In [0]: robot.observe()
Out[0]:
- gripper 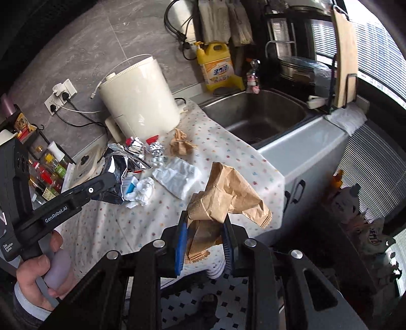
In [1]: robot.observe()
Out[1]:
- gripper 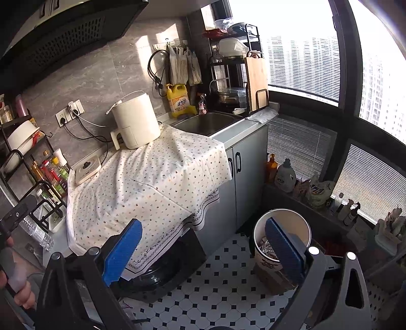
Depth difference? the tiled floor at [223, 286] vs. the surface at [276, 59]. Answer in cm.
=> About 25.2 centimeters further away.
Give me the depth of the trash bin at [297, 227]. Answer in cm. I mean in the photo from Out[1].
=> 56.4 centimeters.
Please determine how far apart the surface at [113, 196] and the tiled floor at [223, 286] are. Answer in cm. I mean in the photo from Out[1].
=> Roughly 98.8 centimeters.
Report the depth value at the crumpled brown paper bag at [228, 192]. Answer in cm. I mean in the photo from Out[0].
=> About 11.2 centimeters.
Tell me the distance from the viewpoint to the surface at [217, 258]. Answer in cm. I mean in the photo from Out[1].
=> Around 111.8 centimeters.
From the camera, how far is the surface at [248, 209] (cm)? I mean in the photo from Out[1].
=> Its depth is about 113.7 centimeters.
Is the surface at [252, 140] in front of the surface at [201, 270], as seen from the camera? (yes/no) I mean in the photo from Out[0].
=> no
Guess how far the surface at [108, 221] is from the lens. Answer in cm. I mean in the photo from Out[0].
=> Depth: 33.1 centimeters.
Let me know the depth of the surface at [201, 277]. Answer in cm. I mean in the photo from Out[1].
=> The surface at [201, 277] sits about 101.0 centimeters away.
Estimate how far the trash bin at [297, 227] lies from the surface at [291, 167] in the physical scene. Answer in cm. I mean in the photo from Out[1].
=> Around 49.7 centimeters, point to point.
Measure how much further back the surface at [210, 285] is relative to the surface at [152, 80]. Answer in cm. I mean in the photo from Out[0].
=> I'd say 54.2 centimeters.
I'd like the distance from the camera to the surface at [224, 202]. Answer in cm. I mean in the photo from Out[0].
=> Its depth is about 11.0 centimeters.
